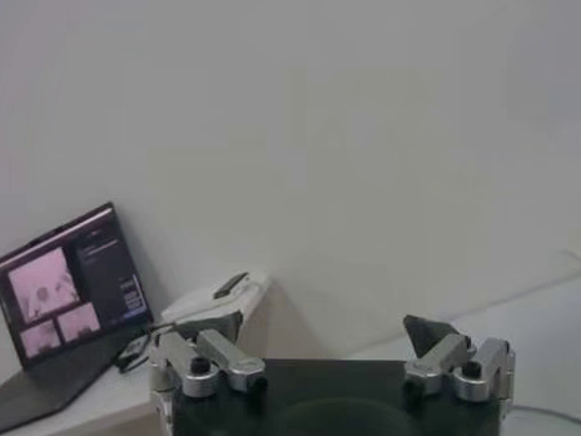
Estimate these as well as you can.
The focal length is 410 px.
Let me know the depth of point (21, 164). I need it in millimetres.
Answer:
863 mm.
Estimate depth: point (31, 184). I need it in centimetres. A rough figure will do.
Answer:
Close to 87 cm.
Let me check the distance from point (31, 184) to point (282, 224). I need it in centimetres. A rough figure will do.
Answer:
Close to 53 cm.
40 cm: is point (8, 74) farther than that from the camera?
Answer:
yes
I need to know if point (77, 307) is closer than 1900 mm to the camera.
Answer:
yes
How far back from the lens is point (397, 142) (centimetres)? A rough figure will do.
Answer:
Looks like 68 cm.
